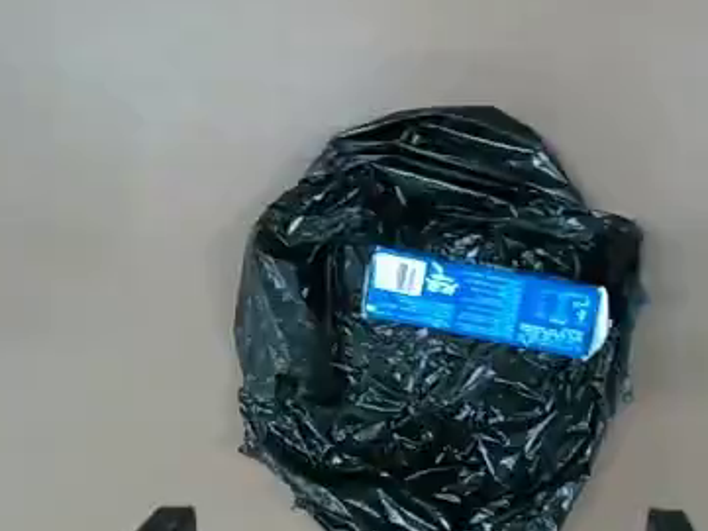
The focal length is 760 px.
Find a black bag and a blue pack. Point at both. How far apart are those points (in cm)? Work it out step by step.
Black bag: at (438, 449), depth ≈ 65.6 cm
Blue pack: at (530, 312), depth ≈ 57.9 cm
Gap in the image plane ≈ 14.2 cm
Depth gap = 65.6 − 57.9 = 7.7 cm
Distance = √(gap in the image plane² + depth gap²) = √(14.2² + 7.7²) = 16.2 cm
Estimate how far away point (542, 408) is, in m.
0.643
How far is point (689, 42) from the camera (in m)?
0.602
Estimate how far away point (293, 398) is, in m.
0.639
